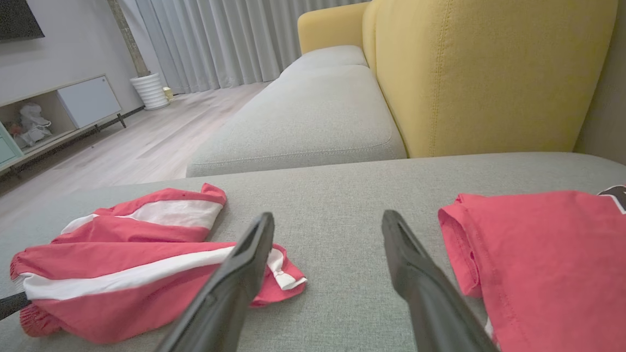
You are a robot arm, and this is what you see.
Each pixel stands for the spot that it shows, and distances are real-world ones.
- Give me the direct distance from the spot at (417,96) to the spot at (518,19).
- around 196 mm
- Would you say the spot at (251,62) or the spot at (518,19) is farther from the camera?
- the spot at (251,62)
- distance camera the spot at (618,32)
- around 407 mm
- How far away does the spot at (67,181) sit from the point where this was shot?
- around 1711 mm
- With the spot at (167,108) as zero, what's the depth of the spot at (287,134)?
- around -2521 mm
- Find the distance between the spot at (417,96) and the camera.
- around 558 mm
